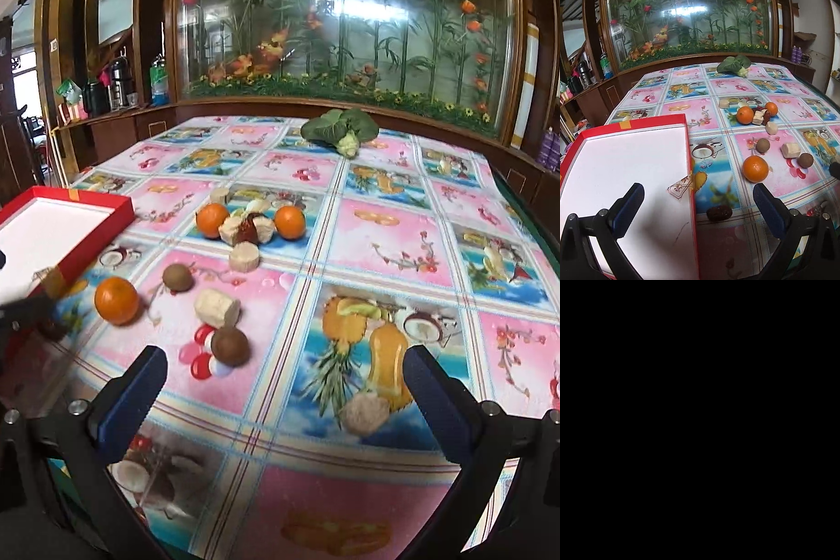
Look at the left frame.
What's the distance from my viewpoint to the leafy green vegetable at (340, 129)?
Approx. 17.2 inches

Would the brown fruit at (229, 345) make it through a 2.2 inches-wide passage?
Yes

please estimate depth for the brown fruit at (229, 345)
Approx. 6.2 inches

